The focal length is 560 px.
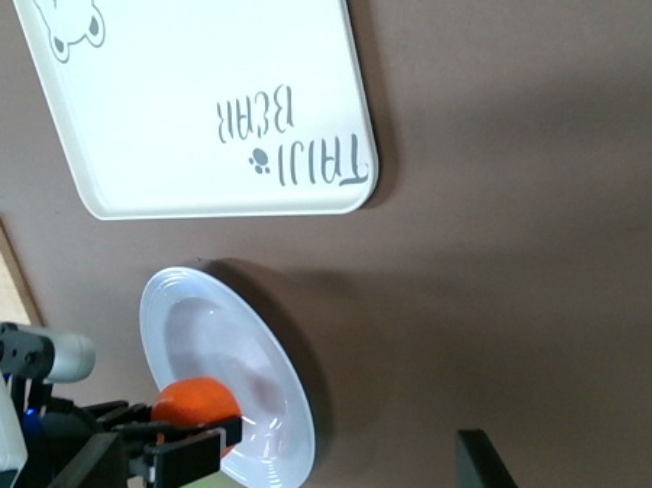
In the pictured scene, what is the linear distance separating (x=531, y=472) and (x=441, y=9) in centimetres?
27.7

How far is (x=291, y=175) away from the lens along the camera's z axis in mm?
384

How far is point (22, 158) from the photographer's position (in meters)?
0.669

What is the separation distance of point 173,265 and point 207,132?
0.160 metres

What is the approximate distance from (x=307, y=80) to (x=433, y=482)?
29.4cm

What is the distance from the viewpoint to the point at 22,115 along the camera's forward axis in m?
0.629

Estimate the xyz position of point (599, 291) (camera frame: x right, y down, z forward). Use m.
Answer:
(0.137, 0.024, 0.279)

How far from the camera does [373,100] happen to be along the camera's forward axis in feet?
1.067

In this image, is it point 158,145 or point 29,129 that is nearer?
point 158,145

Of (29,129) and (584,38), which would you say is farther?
(29,129)

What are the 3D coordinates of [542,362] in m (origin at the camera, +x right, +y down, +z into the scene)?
(0.121, 0.066, 0.313)

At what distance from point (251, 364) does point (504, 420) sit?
22.4 cm

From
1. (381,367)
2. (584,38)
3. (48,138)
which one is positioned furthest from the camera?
(48,138)

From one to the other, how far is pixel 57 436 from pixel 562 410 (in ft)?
1.013

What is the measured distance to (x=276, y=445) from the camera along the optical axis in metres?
0.487

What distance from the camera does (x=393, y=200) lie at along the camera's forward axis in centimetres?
34.1

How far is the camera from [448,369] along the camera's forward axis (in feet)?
1.179

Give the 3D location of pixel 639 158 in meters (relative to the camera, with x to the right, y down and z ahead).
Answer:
(0.139, -0.038, 0.246)

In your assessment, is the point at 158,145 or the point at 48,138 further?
the point at 48,138

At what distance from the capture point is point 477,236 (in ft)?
1.025

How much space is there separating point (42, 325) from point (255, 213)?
578mm

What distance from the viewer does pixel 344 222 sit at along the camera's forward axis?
1.224 ft

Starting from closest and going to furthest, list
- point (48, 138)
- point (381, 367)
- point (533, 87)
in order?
point (533, 87) → point (381, 367) → point (48, 138)
